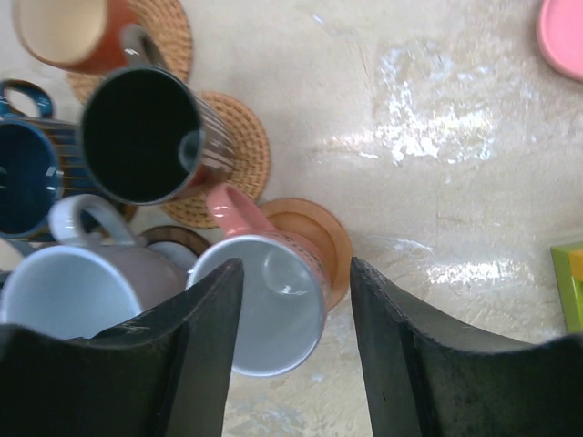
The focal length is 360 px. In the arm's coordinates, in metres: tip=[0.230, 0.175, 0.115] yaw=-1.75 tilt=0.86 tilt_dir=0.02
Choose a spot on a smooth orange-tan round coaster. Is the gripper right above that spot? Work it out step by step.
Smooth orange-tan round coaster: at (302, 218)
Spot straight below the gripper: (302, 262)
Gap right in the picture ≈ -0.018 m
Gap up in the picture ≈ 0.018 m
Picture right, in the arm's axes = (cos(yaw), sin(yaw)) = (cos(-1.75), sin(-1.75)) = (-0.178, -0.984)
Picture up, in the arm's axes = (-sin(yaw), cos(yaw)) = (0.984, -0.178)
Move = gap right · picture right + gap up · picture up = -0.018 · (-0.178, -0.984) + 0.018 · (0.984, -0.178) = (0.021, 0.015) m
Target = tip + move = (0.230, 0.175) + (0.021, 0.015) = (0.251, 0.190) m
Distance to move = √(0.021² + 0.015²) = 0.026 m
Lined up (within 0.02 m)? 0.026 ≥ 0.02, so no
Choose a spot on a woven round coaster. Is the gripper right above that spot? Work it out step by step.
Woven round coaster: at (250, 177)
Spot straight below the gripper: (302, 262)
Gap right in the picture ≈ -0.055 m
Gap up in the picture ≈ 0.047 m
Picture right, in the arm's axes = (cos(yaw), sin(yaw)) = (cos(-1.75), sin(-1.75)) = (-0.178, -0.984)
Picture up, in the arm's axes = (-sin(yaw), cos(yaw)) = (0.984, -0.178)
Move = gap right · picture right + gap up · picture up = -0.055 · (-0.178, -0.984) + 0.047 · (0.984, -0.178) = (0.056, 0.046) m
Target = tip + move = (0.230, 0.175) + (0.056, 0.046) = (0.286, 0.221) m
Distance to move = √(0.056² + 0.046²) = 0.072 m
Lined up (within 0.02 m)? 0.072 ≥ 0.02, so no
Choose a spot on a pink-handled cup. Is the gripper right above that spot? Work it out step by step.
Pink-handled cup: at (286, 287)
Spot straight below the gripper: (302, 262)
Gap right in the picture ≈ -0.027 m
Gap up in the picture ≈ -0.028 m
Picture right, in the arm's axes = (cos(yaw), sin(yaw)) = (cos(-1.75), sin(-1.75)) = (-0.178, -0.984)
Picture up, in the arm's axes = (-sin(yaw), cos(yaw)) = (0.984, -0.178)
Move = gap right · picture right + gap up · picture up = -0.027 · (-0.178, -0.984) + (-0.028) · (0.984, -0.178) = (-0.023, 0.032) m
Target = tip + move = (0.230, 0.175) + (-0.023, 0.032) = (0.207, 0.207) m
Distance to move = √((-0.023)² + 0.032²) = 0.039 m
Lined up (within 0.02 m)? 0.039 ≥ 0.02, so no
